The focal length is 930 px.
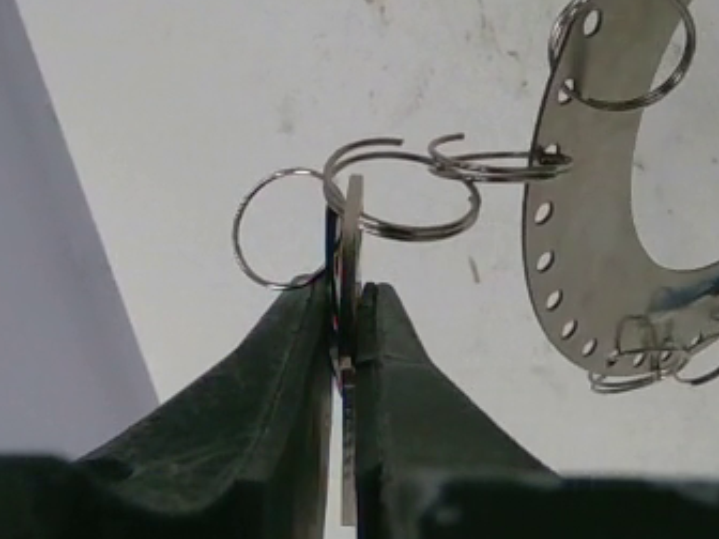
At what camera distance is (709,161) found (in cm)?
30.4

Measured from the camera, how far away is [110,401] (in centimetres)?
72.9

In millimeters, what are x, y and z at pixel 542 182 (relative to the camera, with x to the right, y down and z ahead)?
(31, -15, 155)

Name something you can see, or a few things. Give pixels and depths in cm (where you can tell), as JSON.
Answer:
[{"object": "keyring", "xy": [580, 238]}, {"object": "thin silvery key", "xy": [341, 232], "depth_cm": 13.2}]

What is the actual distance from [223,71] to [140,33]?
0.264 ft

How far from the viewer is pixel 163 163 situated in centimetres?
57.2

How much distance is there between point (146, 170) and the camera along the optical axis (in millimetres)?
591

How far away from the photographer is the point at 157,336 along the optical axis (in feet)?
2.173

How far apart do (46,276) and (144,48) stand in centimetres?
23.6

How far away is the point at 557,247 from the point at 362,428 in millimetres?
84

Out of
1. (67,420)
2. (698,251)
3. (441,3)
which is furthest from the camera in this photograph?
(67,420)

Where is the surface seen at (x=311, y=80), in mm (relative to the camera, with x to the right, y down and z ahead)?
(-23, -91, 440)

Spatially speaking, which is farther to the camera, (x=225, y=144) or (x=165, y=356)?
(x=165, y=356)

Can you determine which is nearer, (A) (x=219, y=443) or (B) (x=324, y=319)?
(A) (x=219, y=443)

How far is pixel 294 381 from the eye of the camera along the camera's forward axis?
3.98 inches

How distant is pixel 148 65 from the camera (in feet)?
1.791

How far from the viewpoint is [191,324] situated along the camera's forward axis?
619 millimetres

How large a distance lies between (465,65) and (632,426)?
0.522ft
